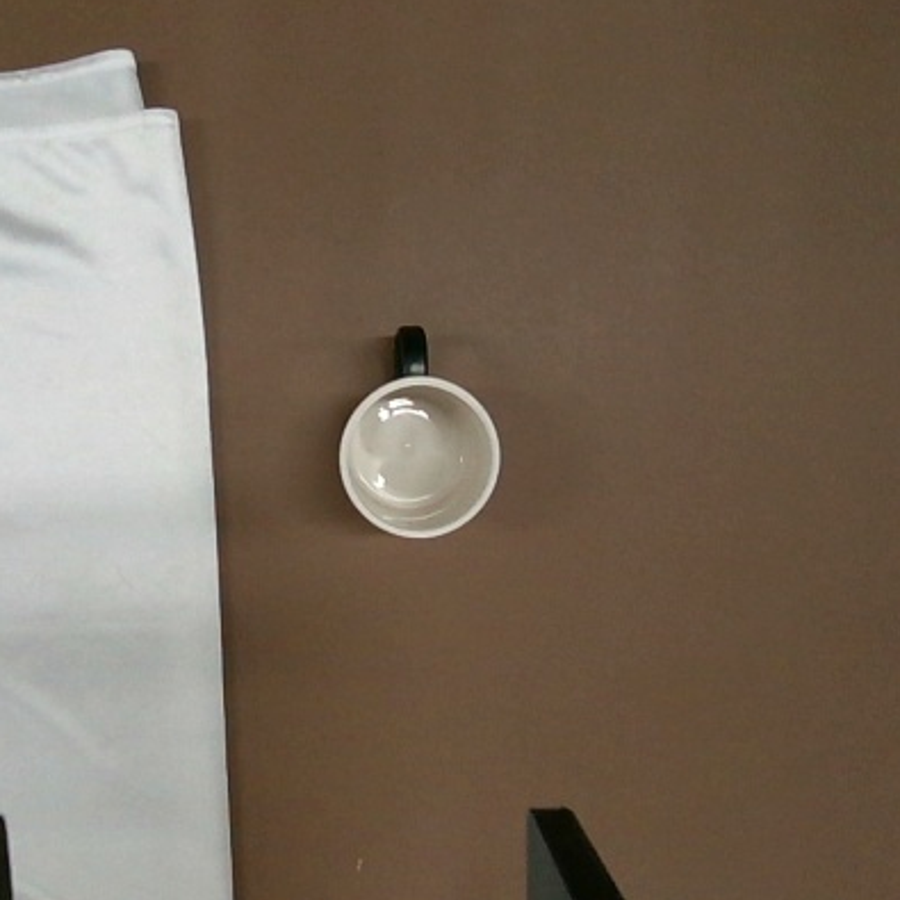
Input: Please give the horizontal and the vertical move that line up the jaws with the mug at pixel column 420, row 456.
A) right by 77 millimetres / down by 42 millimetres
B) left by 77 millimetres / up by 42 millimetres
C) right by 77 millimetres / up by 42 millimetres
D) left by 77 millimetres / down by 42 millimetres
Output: C
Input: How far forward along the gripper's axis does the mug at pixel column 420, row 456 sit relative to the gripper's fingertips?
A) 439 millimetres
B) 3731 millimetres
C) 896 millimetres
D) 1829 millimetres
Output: A
